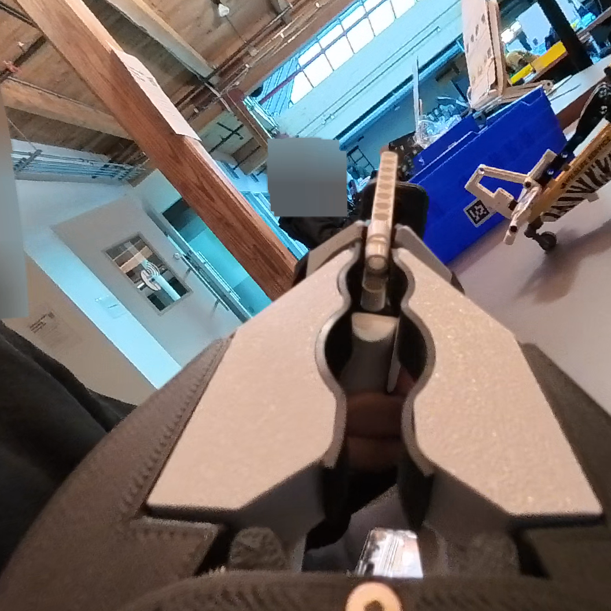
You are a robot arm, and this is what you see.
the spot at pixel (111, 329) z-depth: 4.44 meters
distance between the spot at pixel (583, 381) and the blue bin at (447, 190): 0.38 meters
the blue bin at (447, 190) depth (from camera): 0.54 meters
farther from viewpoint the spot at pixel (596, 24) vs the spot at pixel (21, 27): The spot at pixel (21, 27)
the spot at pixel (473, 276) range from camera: 0.46 meters
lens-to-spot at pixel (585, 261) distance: 0.31 meters
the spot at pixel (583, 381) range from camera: 0.21 meters
